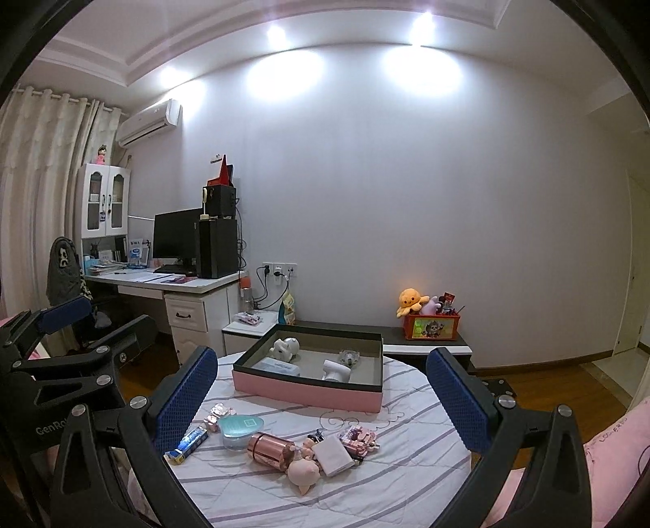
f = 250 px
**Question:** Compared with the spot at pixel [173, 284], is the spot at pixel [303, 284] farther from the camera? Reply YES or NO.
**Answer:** YES

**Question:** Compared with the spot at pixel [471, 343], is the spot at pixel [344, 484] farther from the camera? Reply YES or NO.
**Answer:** NO

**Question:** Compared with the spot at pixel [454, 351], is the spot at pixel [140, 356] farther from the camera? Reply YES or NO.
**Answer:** YES

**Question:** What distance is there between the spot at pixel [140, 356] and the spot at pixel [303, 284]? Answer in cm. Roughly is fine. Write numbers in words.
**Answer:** One hundred fifty-six centimetres

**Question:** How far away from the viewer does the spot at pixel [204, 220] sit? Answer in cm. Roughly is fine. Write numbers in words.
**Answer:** One hundred thirty-five centimetres

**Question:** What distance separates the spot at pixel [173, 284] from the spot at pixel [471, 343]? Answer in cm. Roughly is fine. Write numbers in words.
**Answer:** One hundred ninety-six centimetres

